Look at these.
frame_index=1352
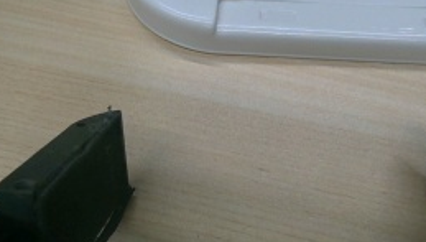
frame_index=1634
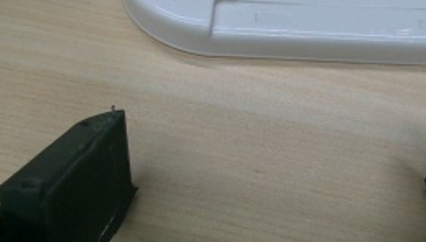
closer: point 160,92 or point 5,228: Point 5,228
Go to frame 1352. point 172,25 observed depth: 116 mm
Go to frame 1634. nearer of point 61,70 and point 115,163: Point 115,163
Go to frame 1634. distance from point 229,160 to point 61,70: 66 mm
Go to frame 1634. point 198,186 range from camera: 102 mm
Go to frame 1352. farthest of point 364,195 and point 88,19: Point 88,19
